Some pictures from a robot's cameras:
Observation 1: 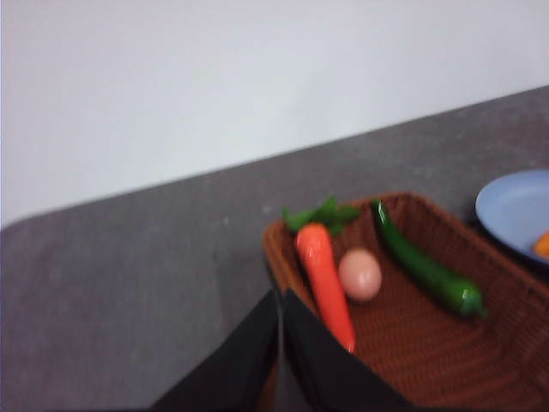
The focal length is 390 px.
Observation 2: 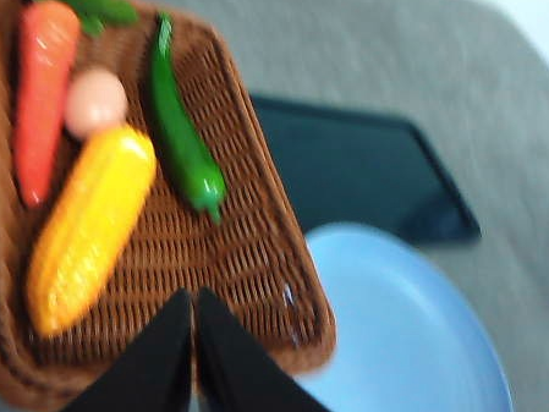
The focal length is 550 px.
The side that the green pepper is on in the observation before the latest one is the right.
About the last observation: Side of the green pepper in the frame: left.
